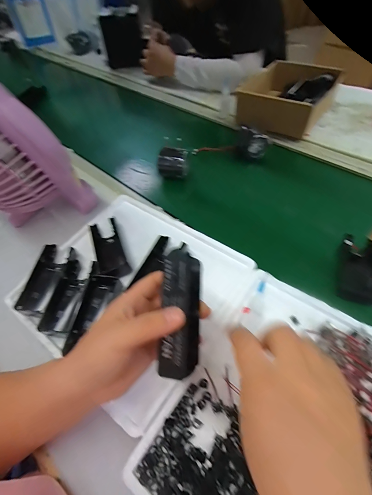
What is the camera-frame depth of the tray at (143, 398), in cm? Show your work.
Opposite edges: (85, 224), (237, 386)
True size across the line of sight ≈ 31.0 cm
Size in pixels = √((237 − 85)² + (386 − 224)²) = 222 px
Focal length ≈ 260 px
Depth = focal length × true size ÷ size in pixels = 260 × 31.0 ÷ 222 = 36.3 cm
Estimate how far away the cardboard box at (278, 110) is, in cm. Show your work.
Opposite edges: (235, 92), (335, 92)
True size across the line of sight ≈ 24.2 cm
Size in pixels = 335 − 235 = 100 px
Depth = focal length × true size ÷ size in pixels = 260 × 24.2 ÷ 100 = 62.9 cm
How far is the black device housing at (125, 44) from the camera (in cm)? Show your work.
Opposite edges: (127, 13), (127, 68)
True size across the line of sight ≈ 19.4 cm
Size in pixels = 68 − 13 = 55 px
Depth = focal length × true size ÷ size in pixels = 260 × 19.4 ÷ 55 = 91.7 cm
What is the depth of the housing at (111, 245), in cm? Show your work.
Opposite edges: (95, 224), (113, 276)
True size across the line of sight ≈ 8.6 cm
Size in pixels = √((113 − 95)² + (276 − 224)²) = 55 px
Depth = focal length × true size ÷ size in pixels = 260 × 8.6 ÷ 55 = 40.7 cm
